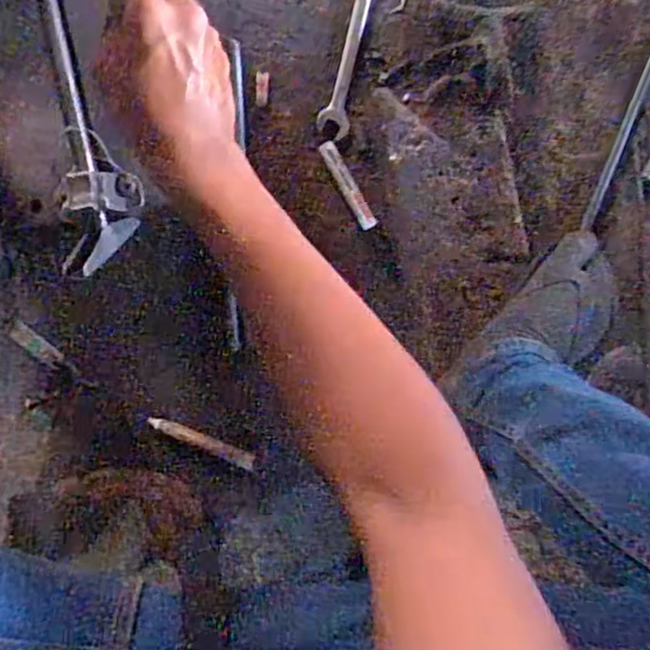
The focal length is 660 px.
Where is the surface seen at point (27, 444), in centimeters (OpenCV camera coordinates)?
(-31.1, 12.4, 70.1)

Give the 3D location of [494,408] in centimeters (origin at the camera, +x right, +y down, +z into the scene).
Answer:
(13.6, 6.6, 53.0)

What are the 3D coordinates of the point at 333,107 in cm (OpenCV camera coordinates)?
(1.0, -22.9, 68.2)

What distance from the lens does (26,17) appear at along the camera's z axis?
0.552m

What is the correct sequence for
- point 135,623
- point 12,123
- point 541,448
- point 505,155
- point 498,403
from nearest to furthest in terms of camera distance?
point 135,623
point 541,448
point 498,403
point 12,123
point 505,155

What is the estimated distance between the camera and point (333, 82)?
678mm

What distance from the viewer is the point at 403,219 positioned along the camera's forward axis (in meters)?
0.675

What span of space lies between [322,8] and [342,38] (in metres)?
0.036

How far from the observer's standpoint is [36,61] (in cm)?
56.6

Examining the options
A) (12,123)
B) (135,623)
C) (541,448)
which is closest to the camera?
(135,623)

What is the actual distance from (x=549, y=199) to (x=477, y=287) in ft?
0.485

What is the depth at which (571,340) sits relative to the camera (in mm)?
602

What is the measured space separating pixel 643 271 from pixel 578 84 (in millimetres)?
221

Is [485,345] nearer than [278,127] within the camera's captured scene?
Yes

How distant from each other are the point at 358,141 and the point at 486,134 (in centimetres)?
13.2

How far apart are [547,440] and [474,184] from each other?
297 mm

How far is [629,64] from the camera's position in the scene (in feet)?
2.397

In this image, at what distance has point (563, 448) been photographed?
45.2 centimetres

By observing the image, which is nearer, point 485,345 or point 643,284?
point 485,345

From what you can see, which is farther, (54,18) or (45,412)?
(45,412)

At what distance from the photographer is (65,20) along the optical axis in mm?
554

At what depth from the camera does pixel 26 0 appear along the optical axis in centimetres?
54.7

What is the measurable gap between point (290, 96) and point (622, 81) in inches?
15.03
